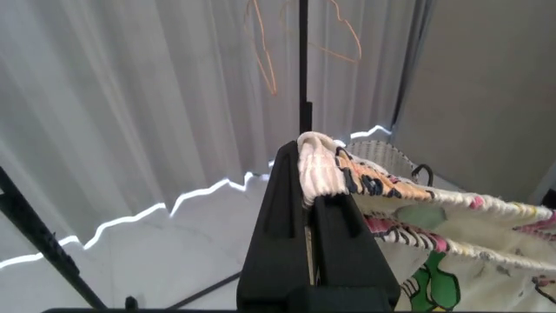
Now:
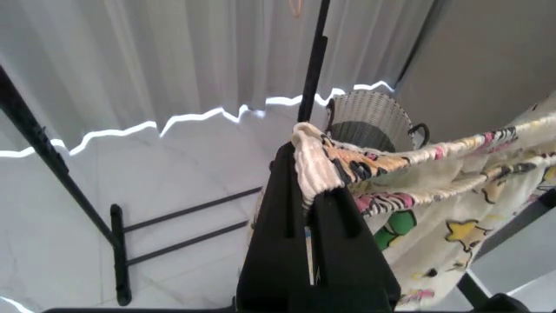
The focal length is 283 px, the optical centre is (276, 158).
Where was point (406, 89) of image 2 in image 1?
[402, 129]
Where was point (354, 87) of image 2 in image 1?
[351, 136]
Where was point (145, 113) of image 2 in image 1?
[154, 195]
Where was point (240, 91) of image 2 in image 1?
[242, 160]
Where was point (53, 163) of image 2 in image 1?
[63, 268]
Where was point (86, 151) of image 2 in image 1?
[100, 243]
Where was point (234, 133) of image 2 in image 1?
[243, 202]
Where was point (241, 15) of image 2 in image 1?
[233, 92]
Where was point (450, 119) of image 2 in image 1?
[453, 151]
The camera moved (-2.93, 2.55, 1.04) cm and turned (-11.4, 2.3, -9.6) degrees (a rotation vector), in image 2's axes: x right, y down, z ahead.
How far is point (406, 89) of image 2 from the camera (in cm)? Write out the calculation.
Match in image 1: (402, 129)
Lens distortion: small
Corrected for the turn = (402, 129) rotated by (11.4, -2.3, 9.6) degrees = (400, 93)
Parallax in x = 400 - 406 = -6 px, too small to triangulate
Estimated depth ≈ 172.7 cm
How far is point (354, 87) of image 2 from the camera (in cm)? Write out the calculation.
Match in image 1: (351, 136)
Lens distortion: small
Corrected for the turn = (351, 136) rotated by (11.4, -2.3, 9.6) degrees = (349, 91)
Parallax in x = 349 - 354 = -5 px, too small to triangulate
Estimated depth ≈ 192.2 cm
